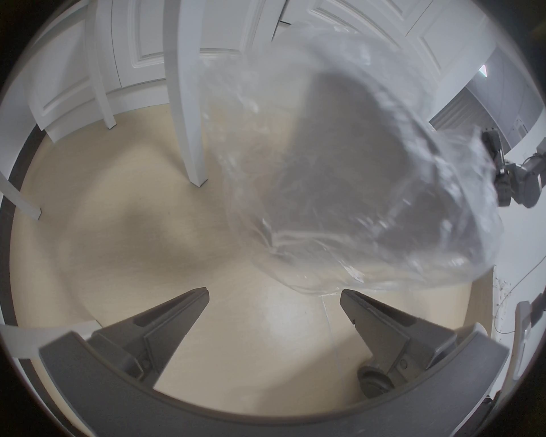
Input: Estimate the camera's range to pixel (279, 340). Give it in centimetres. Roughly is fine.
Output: 20 centimetres
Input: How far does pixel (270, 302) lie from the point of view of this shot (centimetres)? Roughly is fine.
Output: 22 centimetres
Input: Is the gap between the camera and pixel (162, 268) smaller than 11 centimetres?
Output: No
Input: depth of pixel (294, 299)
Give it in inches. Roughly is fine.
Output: 9 inches
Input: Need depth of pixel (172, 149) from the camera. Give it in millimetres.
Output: 266 millimetres
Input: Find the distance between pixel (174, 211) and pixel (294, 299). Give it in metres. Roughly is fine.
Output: 0.25 metres
